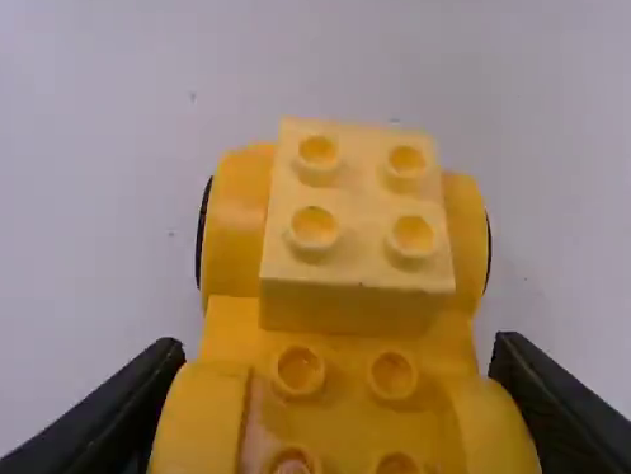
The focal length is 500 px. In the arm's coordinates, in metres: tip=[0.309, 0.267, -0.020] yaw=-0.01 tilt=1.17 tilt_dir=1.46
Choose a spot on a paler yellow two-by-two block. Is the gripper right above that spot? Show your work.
Paler yellow two-by-two block: at (358, 300)
Going straight down, the gripper lands at: (344, 364)
Offset right in the image ≈ -0.001 m
Offset up in the image ≈ 0.005 m
Image right, in the arm's axes = (cos(yaw), sin(yaw)) = (cos(-0.01), sin(-0.01)) = (1.000, -0.010)
Image up, in the arm's axes = (-sin(yaw), cos(yaw)) = (0.010, 1.000)
Move = offset right × image right + offset up × image up = -0.001 × (1.000, -0.010) + 0.005 × (0.010, 1.000) = (-0.001, 0.005) m
Goal = tip + move = (0.309, 0.267) + (-0.001, 0.005) = (0.308, 0.272) m
Length of the move = √((-0.001)² + 0.005²) = 0.005 m
Lined up (within 0.02 m)? 0.005 < 0.02, so yes
